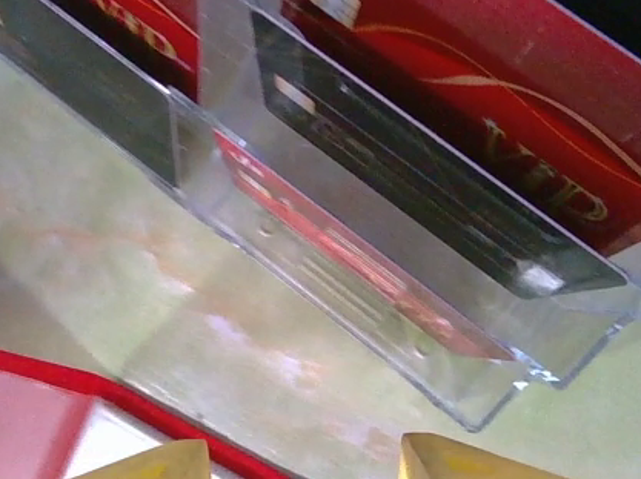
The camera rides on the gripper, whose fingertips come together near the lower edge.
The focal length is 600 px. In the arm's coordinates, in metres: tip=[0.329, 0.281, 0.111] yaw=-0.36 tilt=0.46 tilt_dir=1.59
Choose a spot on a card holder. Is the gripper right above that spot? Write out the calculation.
Card holder: pixel (202, 169)
Going straight down, the gripper lands at: (358, 344)
Gap right in the picture ≈ -0.049 m
Gap up in the picture ≈ 0.057 m
Picture right, in the arm's axes = (cos(yaw), sin(yaw)) = (cos(-0.36), sin(-0.36)) = (0.936, -0.352)
Picture up, in the arm's axes = (-sin(yaw), cos(yaw)) = (0.352, 0.936)
Move = gap right × picture right + gap up × picture up = -0.049 × (0.936, -0.352) + 0.057 × (0.352, 0.936) = (-0.026, 0.071) m
Goal = tip + move = (0.329, 0.281) + (-0.026, 0.071) = (0.303, 0.352) m
Distance to move = √((-0.026)² + 0.071²) = 0.076 m
Lined up (within 0.02 m)? 0.076 ≥ 0.02, so no
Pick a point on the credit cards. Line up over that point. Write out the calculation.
Credit cards: pixel (520, 131)
Going straight down, the gripper lands at: (358, 344)
Gap right in the picture ≈ 0.037 m
Gap up in the picture ≈ 0.055 m
Picture right, in the arm's axes = (cos(yaw), sin(yaw)) = (cos(-0.36), sin(-0.36)) = (0.936, -0.352)
Picture up, in the arm's axes = (-sin(yaw), cos(yaw)) = (0.352, 0.936)
Move = gap right × picture right + gap up × picture up = 0.037 × (0.936, -0.352) + 0.055 × (0.352, 0.936) = (0.054, 0.038) m
Goal = tip + move = (0.329, 0.281) + (0.054, 0.038) = (0.383, 0.319) m
Distance to move = √(0.054² + 0.038²) = 0.066 m
Lined up before the move (within 0.02 m)? 0.066 ≥ 0.02, so no
